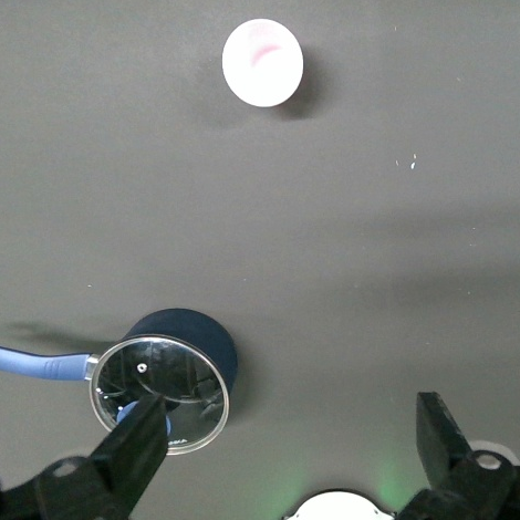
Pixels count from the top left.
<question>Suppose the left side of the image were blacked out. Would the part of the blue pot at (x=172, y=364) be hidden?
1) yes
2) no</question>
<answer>1) yes</answer>
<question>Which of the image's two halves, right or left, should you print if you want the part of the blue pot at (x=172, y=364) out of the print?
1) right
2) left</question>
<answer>1) right</answer>
